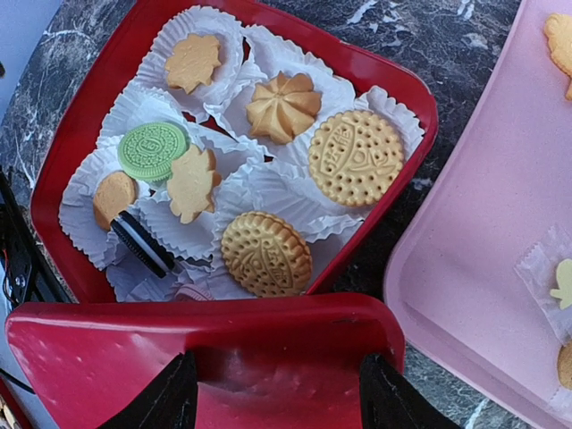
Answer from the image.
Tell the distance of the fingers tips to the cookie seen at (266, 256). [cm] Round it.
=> 6 cm
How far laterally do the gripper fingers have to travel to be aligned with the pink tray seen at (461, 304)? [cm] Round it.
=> right by 9 cm
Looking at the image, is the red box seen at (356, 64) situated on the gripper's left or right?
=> right
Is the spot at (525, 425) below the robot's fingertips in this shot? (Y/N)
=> Y
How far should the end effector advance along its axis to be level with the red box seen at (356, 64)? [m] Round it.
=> 0.08 m
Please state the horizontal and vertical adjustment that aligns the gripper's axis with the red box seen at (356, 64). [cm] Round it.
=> right by 3 cm, up by 9 cm
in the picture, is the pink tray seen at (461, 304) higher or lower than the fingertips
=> higher
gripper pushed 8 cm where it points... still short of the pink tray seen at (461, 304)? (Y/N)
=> N
